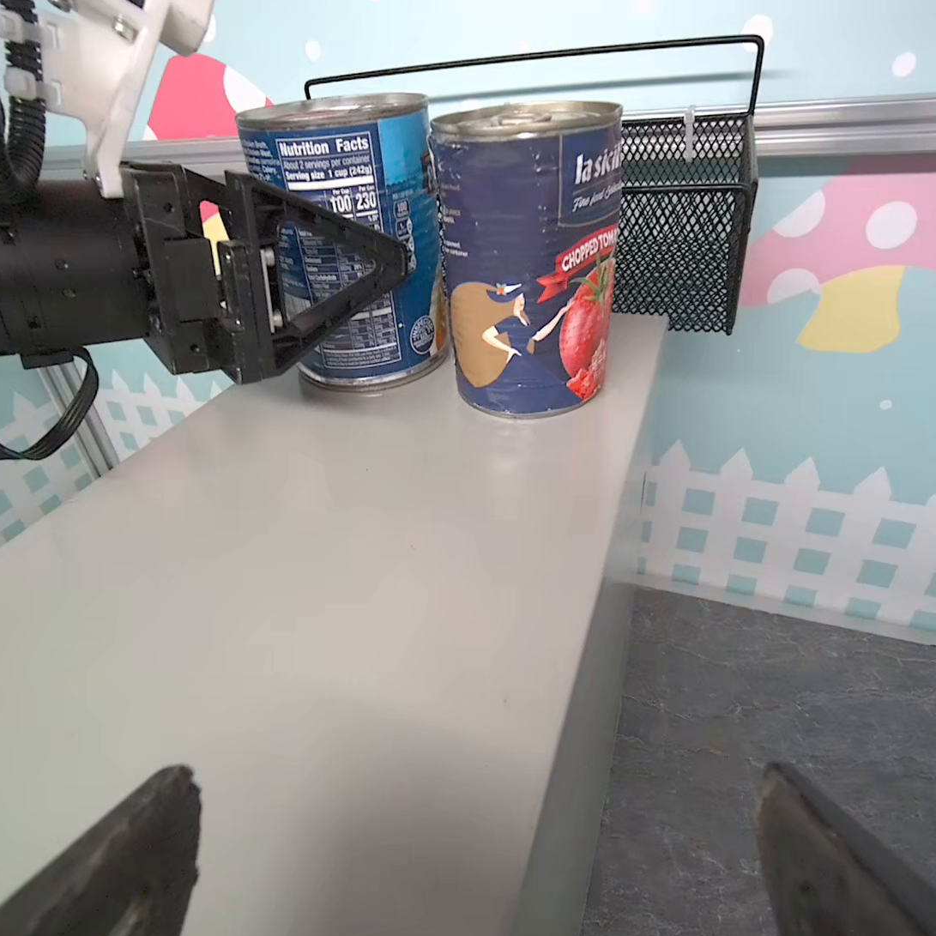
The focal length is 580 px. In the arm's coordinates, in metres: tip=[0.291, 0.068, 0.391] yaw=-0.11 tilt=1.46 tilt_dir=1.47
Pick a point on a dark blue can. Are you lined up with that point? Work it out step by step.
Dark blue can: pixel (527, 159)
Going straight down, the gripper lands at: (478, 905)
Offset right in the image ~ 0.024 m
Offset up in the image ~ 0.172 m
Image right, in the arm's axes = (cos(yaw), sin(yaw)) = (cos(-0.11), sin(-0.11)) = (0.994, -0.110)
Image up, in the arm's axes = (-sin(yaw), cos(yaw)) = (0.110, 0.994)
Move = offset right * image right + offset up * image up = 0.024 * (0.994, -0.110) + 0.172 * (0.110, 0.994) = (0.043, 0.168) m
Target = tip + move = (0.291, 0.068) + (0.043, 0.168) = (0.334, 0.236) m
Length of the move = sqrt(0.043**2 + 0.168**2) = 0.173 m
Lined up (within 0.02 m)? 0.173 >= 0.02, so no
